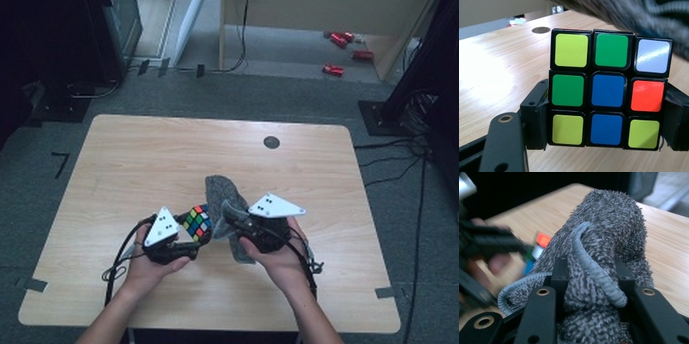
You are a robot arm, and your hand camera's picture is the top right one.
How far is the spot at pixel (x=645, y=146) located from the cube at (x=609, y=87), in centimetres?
I'd say 3.6 centimetres.
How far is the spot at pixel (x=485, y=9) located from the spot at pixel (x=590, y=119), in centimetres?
I'd say 162.9 centimetres.
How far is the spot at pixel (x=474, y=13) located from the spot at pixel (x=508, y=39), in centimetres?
I'd say 123.4 centimetres.
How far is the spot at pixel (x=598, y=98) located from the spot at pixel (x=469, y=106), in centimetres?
I'd say 21.3 centimetres.
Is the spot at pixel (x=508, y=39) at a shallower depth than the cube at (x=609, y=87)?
no
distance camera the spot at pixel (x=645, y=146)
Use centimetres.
Close to 7.8 centimetres.
